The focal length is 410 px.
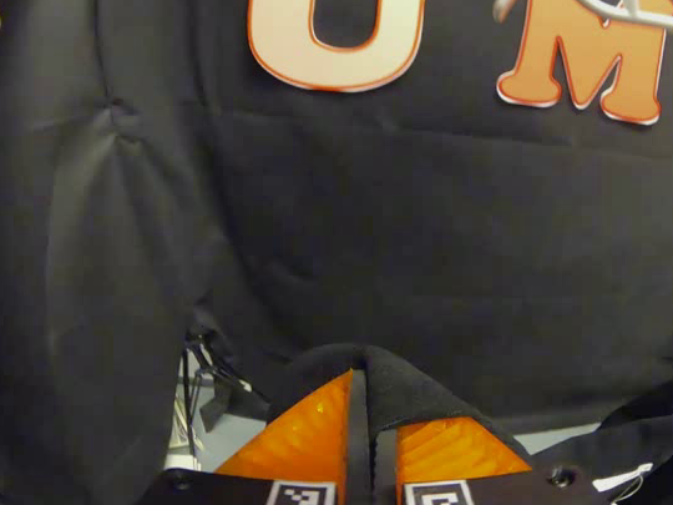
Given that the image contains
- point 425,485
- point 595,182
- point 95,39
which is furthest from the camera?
point 595,182

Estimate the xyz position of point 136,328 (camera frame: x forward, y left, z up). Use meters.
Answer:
(0.781, 0.434, -0.202)

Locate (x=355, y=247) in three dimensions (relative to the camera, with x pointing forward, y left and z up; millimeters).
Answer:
(811, -39, 11)

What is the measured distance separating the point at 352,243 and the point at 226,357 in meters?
0.556

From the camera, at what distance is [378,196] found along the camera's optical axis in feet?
2.426

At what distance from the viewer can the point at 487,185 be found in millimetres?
700

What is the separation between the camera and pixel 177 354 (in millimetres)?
902

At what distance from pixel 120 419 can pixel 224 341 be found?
0.391 metres

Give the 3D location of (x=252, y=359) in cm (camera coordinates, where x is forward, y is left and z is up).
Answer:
(107.5, 23.8, -34.8)

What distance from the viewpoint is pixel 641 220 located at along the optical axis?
0.709 metres

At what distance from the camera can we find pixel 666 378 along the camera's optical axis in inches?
41.74

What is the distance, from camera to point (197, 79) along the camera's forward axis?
67.2 centimetres

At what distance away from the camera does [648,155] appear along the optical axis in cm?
62.4

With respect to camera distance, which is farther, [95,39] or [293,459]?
[95,39]

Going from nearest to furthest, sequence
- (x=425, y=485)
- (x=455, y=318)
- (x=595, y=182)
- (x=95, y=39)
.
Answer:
(x=425, y=485)
(x=95, y=39)
(x=595, y=182)
(x=455, y=318)

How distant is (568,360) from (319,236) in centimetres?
82.1

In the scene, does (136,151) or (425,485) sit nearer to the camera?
(425,485)

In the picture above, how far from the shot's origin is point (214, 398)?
113.4 centimetres

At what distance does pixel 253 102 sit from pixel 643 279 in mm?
1035

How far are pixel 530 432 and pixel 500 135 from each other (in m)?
1.144

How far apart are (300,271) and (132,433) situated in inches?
24.23

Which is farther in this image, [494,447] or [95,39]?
[95,39]

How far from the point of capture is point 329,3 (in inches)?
21.44
